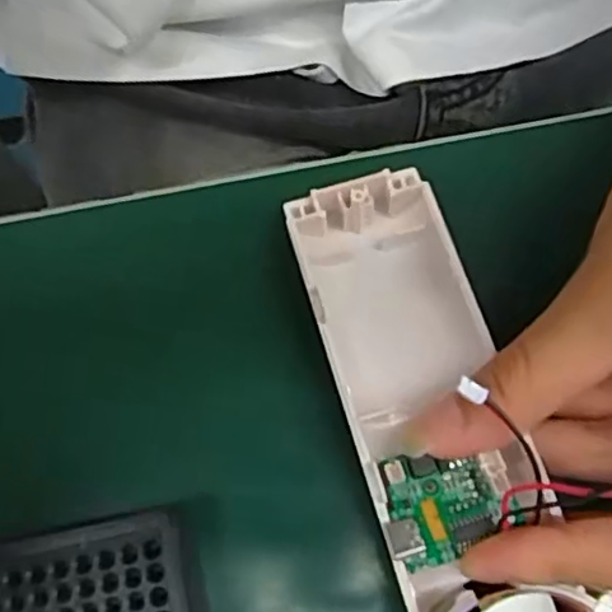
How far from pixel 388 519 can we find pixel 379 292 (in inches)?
2.66

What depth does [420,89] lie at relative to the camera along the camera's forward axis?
32.8cm

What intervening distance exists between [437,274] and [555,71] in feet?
0.59

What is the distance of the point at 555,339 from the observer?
0.535ft

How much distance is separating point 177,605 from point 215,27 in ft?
0.85

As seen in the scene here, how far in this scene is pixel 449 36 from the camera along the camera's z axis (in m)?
0.35

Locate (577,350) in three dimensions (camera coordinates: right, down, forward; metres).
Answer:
(0.060, 0.010, 0.159)

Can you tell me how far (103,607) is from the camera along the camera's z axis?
181 millimetres

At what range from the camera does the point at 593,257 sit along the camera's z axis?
167 millimetres

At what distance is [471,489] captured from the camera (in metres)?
0.17

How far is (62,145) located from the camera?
376mm

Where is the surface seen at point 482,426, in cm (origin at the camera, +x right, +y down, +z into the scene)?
(4.2, 2.9, 16.8)

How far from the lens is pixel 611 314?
0.506 feet

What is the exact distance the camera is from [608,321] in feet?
0.51

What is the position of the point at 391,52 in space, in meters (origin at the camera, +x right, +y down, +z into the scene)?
(0.038, -0.110, 0.325)

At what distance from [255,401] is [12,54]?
26.1cm
